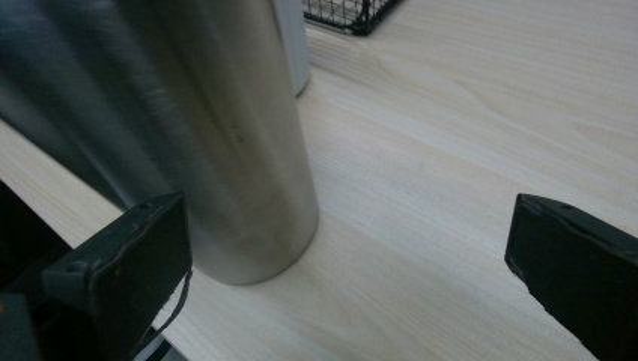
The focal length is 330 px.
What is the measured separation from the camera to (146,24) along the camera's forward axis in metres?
0.072

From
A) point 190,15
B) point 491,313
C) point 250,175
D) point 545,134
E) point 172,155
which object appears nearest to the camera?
point 190,15

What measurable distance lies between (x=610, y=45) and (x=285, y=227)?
295 mm

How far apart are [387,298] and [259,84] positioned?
12.7 centimetres

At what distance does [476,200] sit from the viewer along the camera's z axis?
0.649 ft

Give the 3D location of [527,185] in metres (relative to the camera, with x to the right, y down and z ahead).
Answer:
(0.128, 0.003, 0.200)

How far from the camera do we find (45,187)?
238 millimetres

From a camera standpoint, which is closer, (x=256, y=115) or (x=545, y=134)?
(x=256, y=115)

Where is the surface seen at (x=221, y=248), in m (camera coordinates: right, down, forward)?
(-0.043, 0.031, 0.146)

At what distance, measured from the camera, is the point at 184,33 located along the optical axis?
7.9 centimetres

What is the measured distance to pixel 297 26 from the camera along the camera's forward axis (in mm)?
229

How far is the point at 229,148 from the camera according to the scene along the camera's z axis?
0.356ft

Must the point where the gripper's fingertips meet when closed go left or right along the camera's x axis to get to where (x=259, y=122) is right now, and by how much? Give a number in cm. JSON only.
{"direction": "left", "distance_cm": 2.9}

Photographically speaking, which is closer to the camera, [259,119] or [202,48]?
[202,48]

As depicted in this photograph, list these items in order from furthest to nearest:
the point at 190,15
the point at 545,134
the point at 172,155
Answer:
the point at 545,134
the point at 172,155
the point at 190,15

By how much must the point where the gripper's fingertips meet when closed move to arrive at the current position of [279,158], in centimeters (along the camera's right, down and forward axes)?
(-2.5, -1.5, 2.0)

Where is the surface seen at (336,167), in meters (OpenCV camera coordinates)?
(0.012, -0.008, 0.221)

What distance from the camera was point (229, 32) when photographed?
0.088m

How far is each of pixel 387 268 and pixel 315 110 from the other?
0.432ft

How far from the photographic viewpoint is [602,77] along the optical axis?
24.0 centimetres

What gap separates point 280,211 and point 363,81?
157 millimetres

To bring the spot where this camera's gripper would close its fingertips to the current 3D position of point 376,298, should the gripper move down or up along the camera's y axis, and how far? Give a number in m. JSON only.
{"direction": "down", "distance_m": 0.056}

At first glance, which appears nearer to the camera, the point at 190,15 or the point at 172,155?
the point at 190,15

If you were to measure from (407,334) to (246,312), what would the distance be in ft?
0.278

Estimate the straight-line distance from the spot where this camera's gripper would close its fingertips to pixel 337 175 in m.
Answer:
0.107

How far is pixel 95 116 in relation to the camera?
0.083 meters
